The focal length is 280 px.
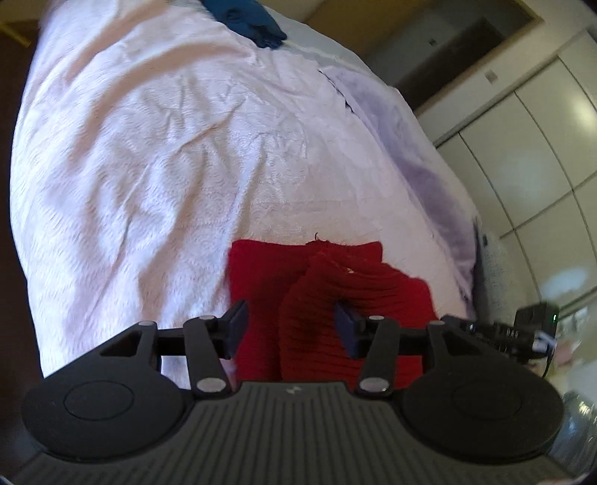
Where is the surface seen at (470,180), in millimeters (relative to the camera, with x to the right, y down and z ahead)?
(1307, -456, 1753)

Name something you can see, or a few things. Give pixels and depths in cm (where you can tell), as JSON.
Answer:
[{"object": "red knitted garment", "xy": [261, 283]}, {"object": "pale pink bedspread", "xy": [157, 157], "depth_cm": 18.0}, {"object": "dark blue cloth", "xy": [250, 19], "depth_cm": 41.3}]

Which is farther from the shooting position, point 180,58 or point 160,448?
point 180,58

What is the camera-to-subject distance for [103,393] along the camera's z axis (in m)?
0.048

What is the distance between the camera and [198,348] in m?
0.078

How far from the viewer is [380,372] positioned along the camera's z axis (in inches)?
2.61

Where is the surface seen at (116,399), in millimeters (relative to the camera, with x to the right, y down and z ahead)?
(-41, 37, 47)

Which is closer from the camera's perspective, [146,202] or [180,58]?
[146,202]

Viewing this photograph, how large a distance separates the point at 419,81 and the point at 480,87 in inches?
27.10

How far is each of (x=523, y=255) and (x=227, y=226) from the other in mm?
2138

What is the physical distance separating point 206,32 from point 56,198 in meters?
0.306

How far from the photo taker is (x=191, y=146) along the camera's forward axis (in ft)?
0.702

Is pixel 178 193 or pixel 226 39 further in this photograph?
pixel 226 39

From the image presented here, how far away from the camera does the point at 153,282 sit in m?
0.160

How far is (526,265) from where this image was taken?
1502 mm

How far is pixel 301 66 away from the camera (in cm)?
54.0

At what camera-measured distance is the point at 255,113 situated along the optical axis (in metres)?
0.317

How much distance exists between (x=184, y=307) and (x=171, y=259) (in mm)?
33
